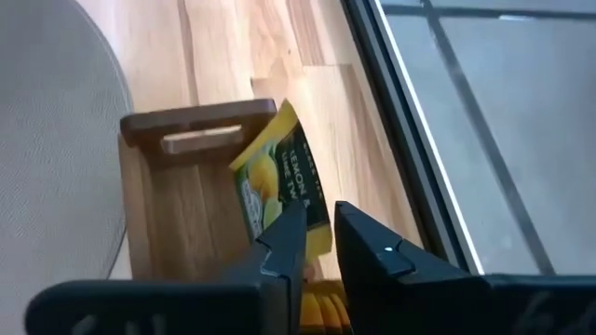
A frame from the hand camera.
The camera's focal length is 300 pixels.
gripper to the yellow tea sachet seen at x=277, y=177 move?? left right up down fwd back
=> Left by 1.9 cm / up by 0.4 cm / forward by 2.9 cm
